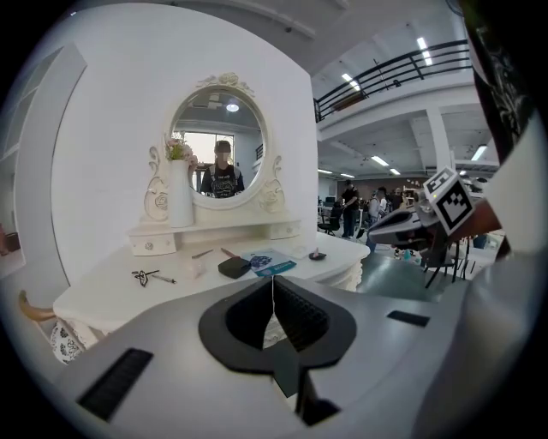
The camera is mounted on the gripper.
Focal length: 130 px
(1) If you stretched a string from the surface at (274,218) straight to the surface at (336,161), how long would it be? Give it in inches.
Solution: 194.9
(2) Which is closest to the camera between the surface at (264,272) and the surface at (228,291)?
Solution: surface at (228,291)
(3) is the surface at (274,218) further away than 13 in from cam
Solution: Yes
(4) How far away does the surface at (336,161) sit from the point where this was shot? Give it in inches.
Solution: 174.7
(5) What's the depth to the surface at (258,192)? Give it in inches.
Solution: 24.9
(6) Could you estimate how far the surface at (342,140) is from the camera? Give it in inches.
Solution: 119.2
